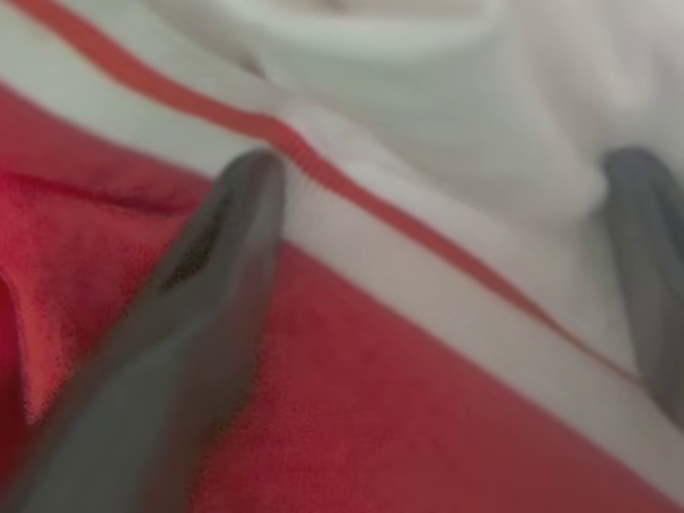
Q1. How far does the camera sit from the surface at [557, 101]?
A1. Roughly 9.8 cm.

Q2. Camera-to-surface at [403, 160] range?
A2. Maybe 10.5 cm.

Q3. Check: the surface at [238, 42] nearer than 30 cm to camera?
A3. yes

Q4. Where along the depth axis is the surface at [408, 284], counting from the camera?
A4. 10.3 cm.

